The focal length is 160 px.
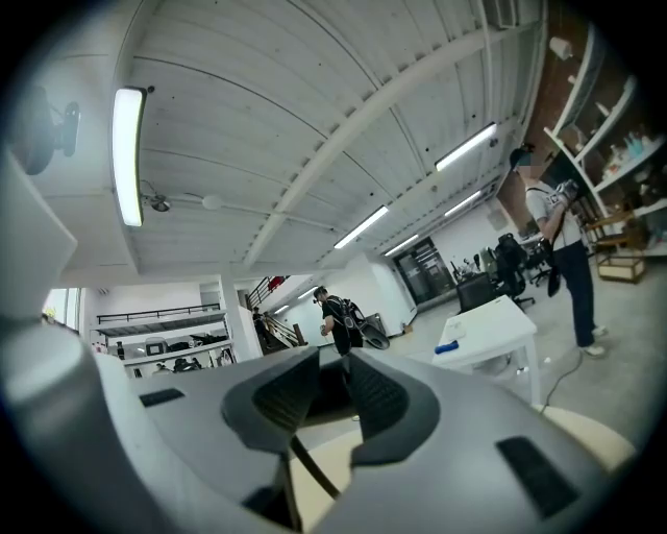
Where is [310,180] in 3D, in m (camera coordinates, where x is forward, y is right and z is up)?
(1.594, -0.291, 1.018)

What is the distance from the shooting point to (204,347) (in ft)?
4.835

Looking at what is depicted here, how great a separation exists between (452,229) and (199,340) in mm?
6605

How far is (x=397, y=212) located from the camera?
3379 mm

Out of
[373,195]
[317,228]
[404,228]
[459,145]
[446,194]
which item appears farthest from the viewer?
[404,228]

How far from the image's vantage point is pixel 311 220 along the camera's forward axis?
236.0 cm

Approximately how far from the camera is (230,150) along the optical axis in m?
1.055

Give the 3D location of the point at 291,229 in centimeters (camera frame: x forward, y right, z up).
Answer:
(257.2, -76.8, 71.6)

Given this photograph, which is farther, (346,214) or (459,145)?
(346,214)

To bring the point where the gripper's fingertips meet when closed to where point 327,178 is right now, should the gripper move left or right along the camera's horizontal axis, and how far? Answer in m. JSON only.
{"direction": "left", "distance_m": 0.101}

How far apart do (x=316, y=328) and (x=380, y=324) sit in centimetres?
211.4

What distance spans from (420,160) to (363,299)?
3697mm

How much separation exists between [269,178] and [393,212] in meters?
2.706

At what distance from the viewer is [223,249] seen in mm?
2238

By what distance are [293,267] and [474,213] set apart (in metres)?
5.803

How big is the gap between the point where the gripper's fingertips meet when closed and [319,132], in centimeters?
184.0

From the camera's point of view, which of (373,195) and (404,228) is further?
(404,228)

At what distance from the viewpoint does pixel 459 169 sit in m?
2.456

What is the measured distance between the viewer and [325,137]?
1313 millimetres

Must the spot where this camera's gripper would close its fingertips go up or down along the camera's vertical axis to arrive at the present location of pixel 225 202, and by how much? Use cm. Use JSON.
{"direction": "up", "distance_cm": 83.7}

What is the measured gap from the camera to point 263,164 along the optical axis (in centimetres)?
133.7

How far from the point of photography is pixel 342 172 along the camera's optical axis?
1836mm

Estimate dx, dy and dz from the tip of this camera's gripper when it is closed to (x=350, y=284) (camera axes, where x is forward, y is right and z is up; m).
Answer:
(4.675, 0.458, -0.333)

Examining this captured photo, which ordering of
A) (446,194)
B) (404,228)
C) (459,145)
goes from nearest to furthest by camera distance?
(459,145) → (446,194) → (404,228)

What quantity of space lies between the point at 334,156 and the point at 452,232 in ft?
15.765

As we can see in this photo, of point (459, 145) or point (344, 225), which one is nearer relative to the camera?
point (459, 145)

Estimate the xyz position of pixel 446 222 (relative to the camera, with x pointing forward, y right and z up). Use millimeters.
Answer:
(4337, 3585, 1595)
